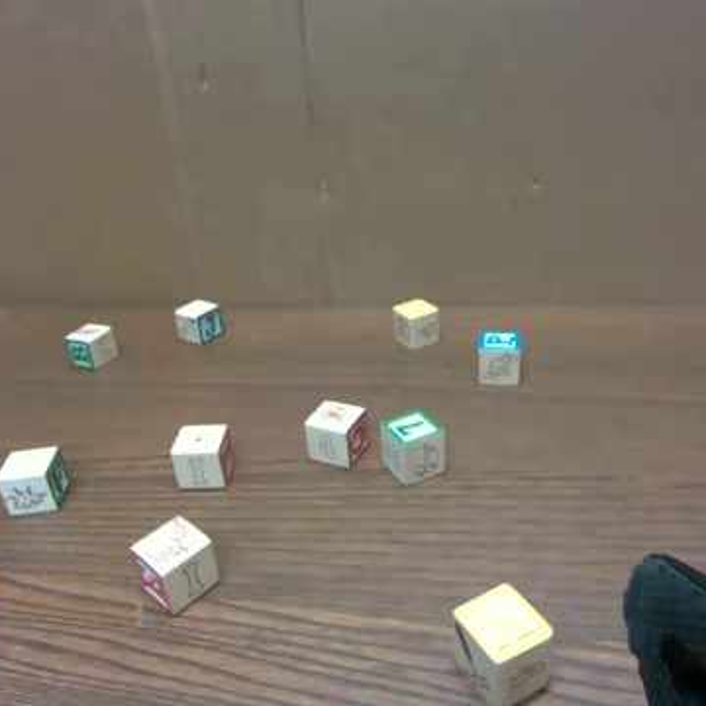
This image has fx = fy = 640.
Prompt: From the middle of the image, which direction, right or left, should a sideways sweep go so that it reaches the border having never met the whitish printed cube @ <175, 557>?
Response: right

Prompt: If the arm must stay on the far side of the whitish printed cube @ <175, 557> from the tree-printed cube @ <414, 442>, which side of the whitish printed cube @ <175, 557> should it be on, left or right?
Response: left

